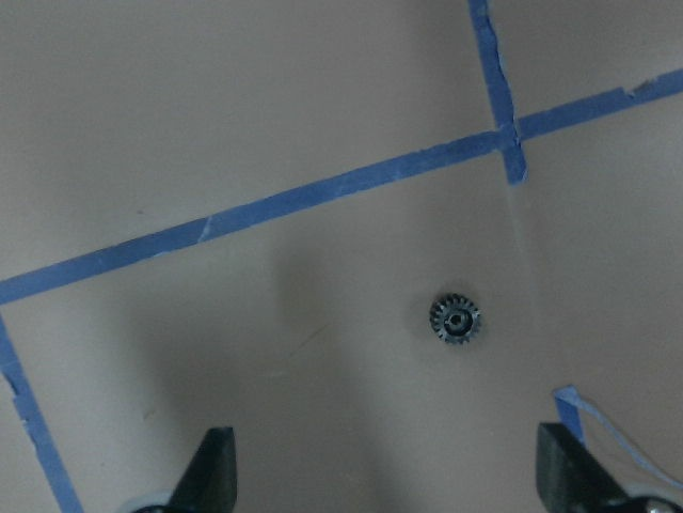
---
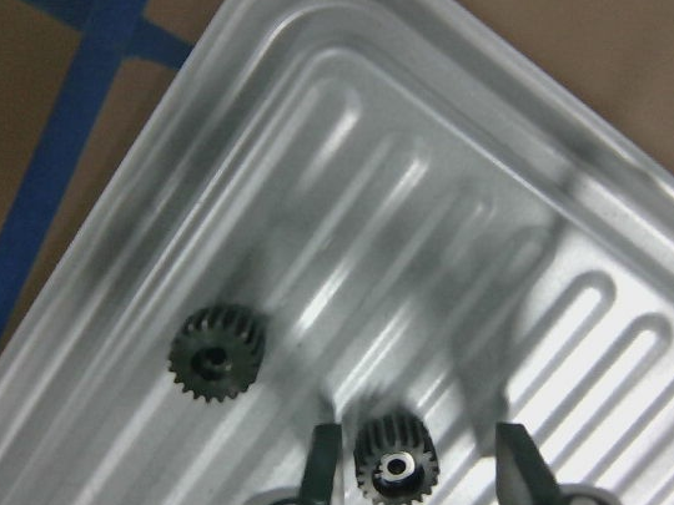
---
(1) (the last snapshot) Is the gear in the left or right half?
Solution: left
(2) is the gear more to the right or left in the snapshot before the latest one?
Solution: right
